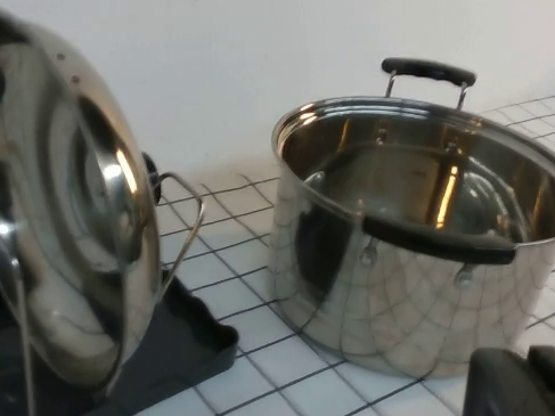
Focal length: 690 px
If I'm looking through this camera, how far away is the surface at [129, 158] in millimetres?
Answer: roughly 305 mm
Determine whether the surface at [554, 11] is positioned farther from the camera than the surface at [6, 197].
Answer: yes
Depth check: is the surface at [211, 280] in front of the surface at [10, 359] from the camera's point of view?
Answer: no
